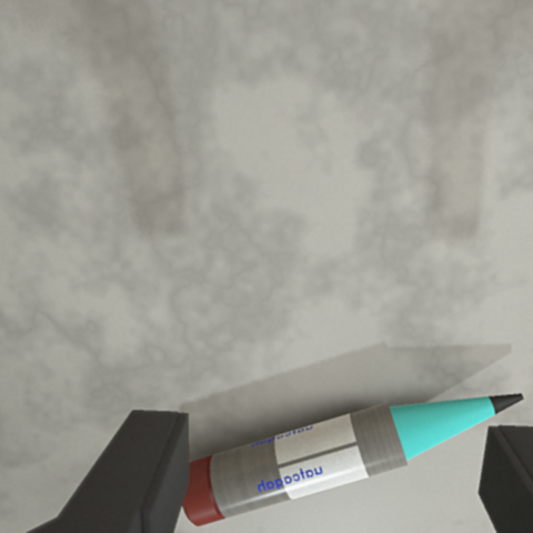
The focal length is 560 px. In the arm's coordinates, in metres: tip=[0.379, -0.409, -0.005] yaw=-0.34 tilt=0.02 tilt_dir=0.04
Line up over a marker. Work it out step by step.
Marker: pixel (327, 454)
Where the gripper would land: (325, 372)
Gap right in the picture ≈ 0.000 m
Gap up in the picture ≈ -0.014 m
Picture right, in the arm's axes = (cos(yaw), sin(yaw)) = (cos(-0.34), sin(-0.34)) = (0.943, -0.333)
Picture up, in the arm's axes = (-sin(yaw), cos(yaw)) = (0.333, 0.943)
Move = gap right * picture right + gap up * picture up = 0.000 * (0.943, -0.333) + (-0.014) * (0.333, 0.943) = (-0.005, -0.013) m
Goal = tip + move = (0.379, -0.409) + (-0.005, -0.013) = (0.374, -0.422) m
Length of the move = sqrt((-0.005)^2 + (-0.013)^2) = 0.014 m
Already lined up (within 0.02 m)? 0.014 < 0.02, so yes
